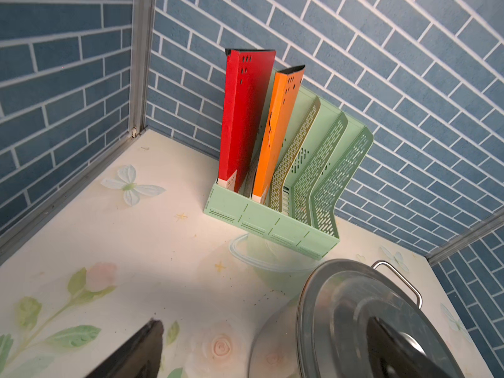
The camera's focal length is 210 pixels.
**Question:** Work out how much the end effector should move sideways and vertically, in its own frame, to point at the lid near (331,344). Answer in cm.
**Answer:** Right by 7.1 cm, down by 13.9 cm

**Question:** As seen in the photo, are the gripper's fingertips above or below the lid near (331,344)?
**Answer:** Above

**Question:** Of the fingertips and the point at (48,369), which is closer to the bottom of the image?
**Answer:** The point at (48,369)

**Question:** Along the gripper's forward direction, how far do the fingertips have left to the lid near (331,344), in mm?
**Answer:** 75 mm

